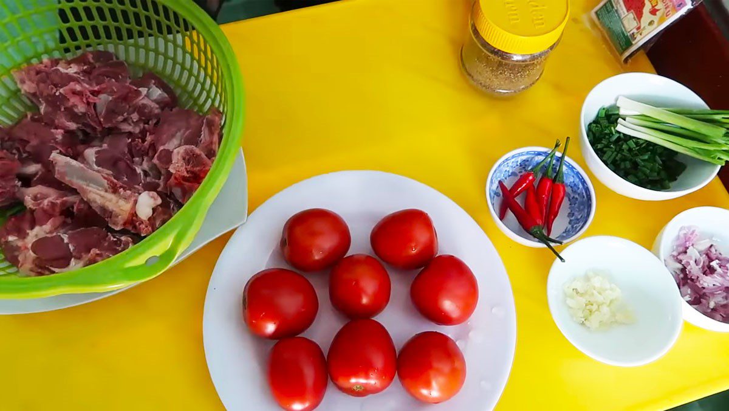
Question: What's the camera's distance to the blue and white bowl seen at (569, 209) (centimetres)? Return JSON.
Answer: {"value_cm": 65.0}

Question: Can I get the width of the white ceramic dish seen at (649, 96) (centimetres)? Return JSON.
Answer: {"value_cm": 11.3}

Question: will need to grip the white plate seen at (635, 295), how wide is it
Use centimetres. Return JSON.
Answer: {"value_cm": 10.8}

